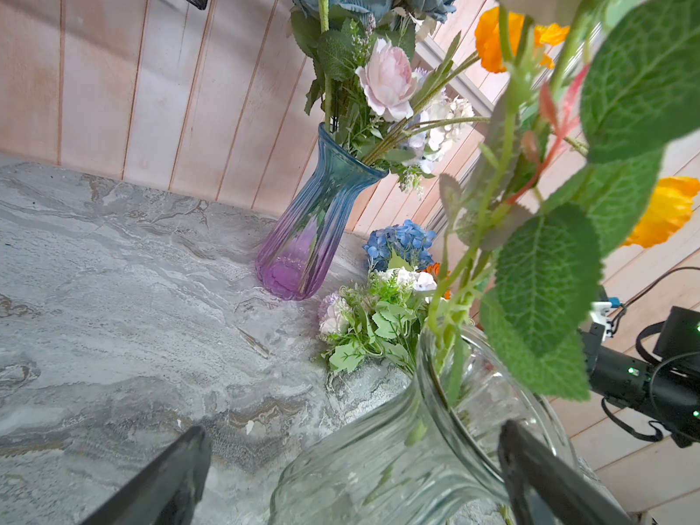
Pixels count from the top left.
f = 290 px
Along the camera's viewing axis, the spot at pixel (x=306, y=176) is 609 millimetres out.
Checking the spot at pixel (x=262, y=199) against the spot at pixel (x=300, y=395), the farther from the camera turns out to be the spot at pixel (x=262, y=199).
The z-distance from the camera to the spot at pixel (x=320, y=179) is 364 millimetres.
The spot at pixel (x=405, y=37) lies at roughly 318 millimetres from the camera.
The z-distance from the camera to the spot at pixel (x=303, y=302) is 449 millimetres.
Seen from the camera, the spot at pixel (x=44, y=165) lies at a depth of 383 millimetres.
